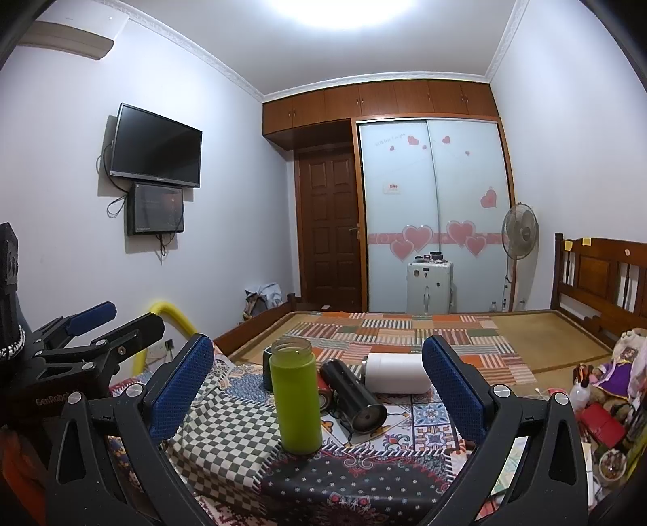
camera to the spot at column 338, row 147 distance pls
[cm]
283.7

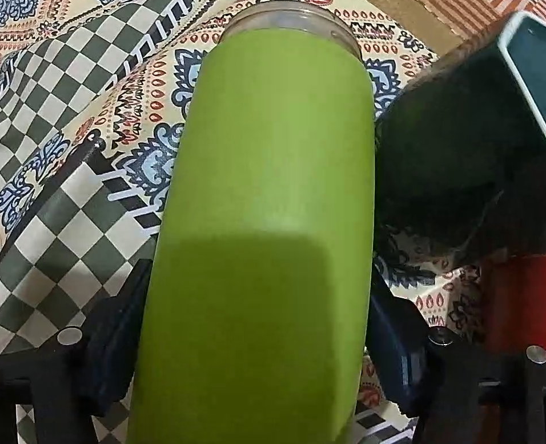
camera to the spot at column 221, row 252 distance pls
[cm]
7.9

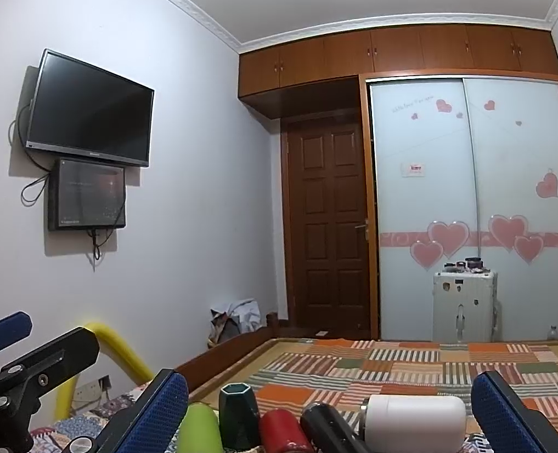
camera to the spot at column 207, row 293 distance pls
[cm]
218.1

